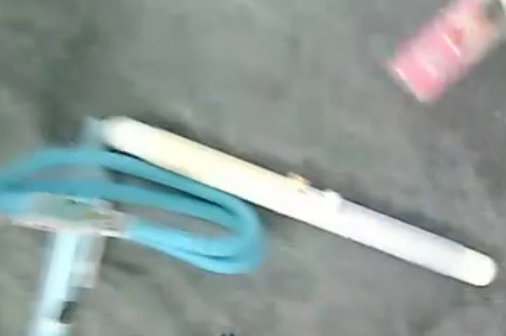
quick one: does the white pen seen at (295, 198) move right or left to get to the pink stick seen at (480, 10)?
Right.
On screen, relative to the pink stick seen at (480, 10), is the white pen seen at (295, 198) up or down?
Down.
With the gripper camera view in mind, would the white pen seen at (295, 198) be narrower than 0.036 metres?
Yes.
